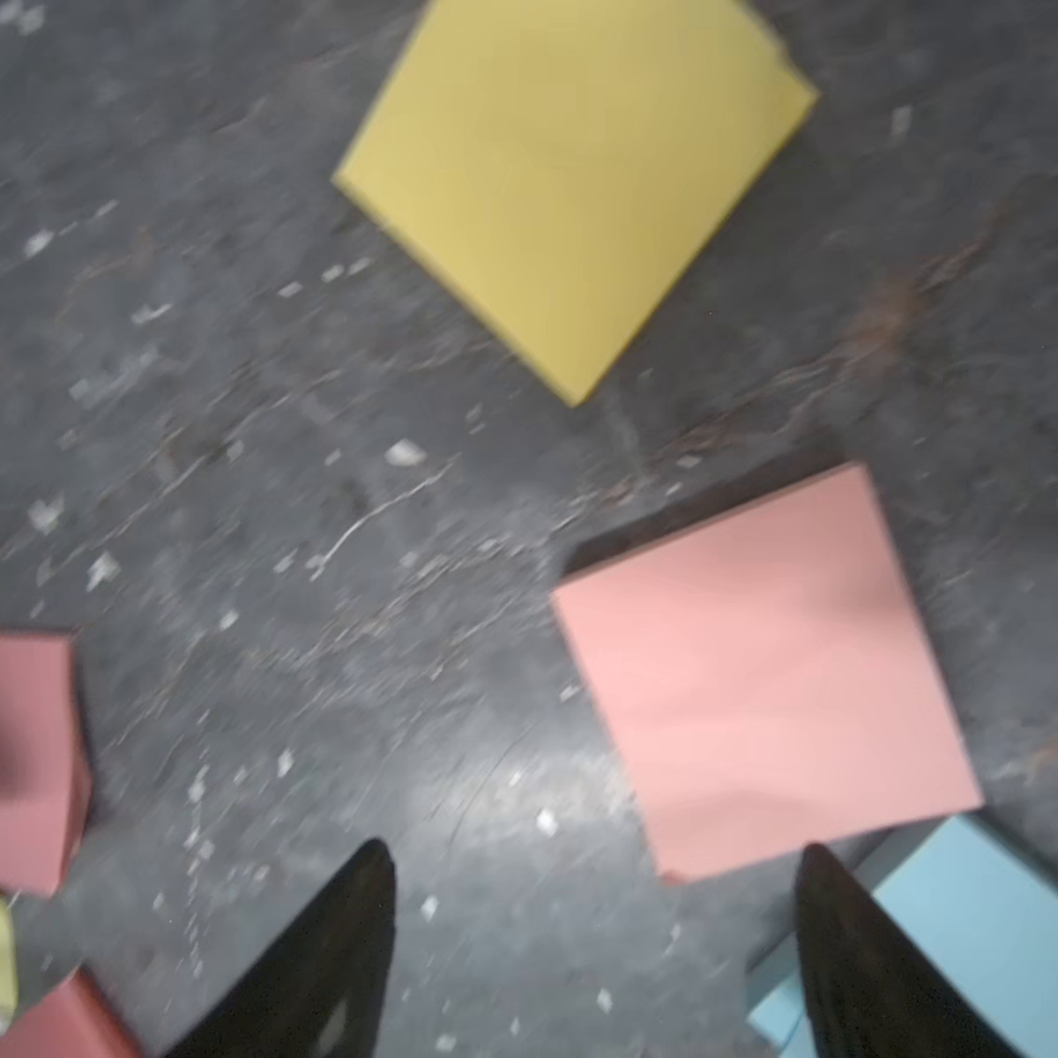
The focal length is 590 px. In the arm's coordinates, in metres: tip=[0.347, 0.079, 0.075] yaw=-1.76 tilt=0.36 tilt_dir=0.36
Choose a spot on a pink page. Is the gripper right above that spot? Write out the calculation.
Pink page: pixel (748, 641)
Going straight down, the gripper lands at: (652, 695)
Gap right in the image ≈ 0.023 m
Gap up in the image ≈ 0.017 m
Image right, in the arm's axes = (cos(yaw), sin(yaw)) = (cos(-1.76), sin(-1.76)) = (-0.188, -0.982)
Image up, in the arm's axes = (-sin(yaw), cos(yaw)) = (0.982, -0.188)
Move = gap right × image right + gap up × image up = 0.023 × (-0.188, -0.982) + 0.017 × (0.982, -0.188) = (0.012, -0.026) m
Target = tip + move = (0.347, 0.079) + (0.012, -0.026) = (0.359, 0.053) m
Distance to move = √(0.012² + (-0.026)²) = 0.029 m
Lined up (within 0.02 m)? 0.029 ≥ 0.02, so no
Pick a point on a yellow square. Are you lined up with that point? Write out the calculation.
Yellow square: pixel (571, 130)
Going straight down, the gripper lands at: (652, 695)
Gap right in the image ≈ -0.019 m
Gap up in the image ≈ 0.128 m
Image right, in the arm's axes = (cos(yaw), sin(yaw)) = (cos(-1.76), sin(-1.76)) = (-0.188, -0.982)
Image up, in the arm's axes = (-sin(yaw), cos(yaw)) = (0.982, -0.188)
Move = gap right × image right + gap up × image up = -0.019 × (-0.188, -0.982) + 0.128 × (0.982, -0.188) = (0.129, -0.005) m
Target = tip + move = (0.347, 0.079) + (0.129, -0.005) = (0.476, 0.074) m
Distance to move = √(0.129² + (-0.005)²) = 0.129 m
Lined up (within 0.02 m)? 0.129 ≥ 0.02, so no
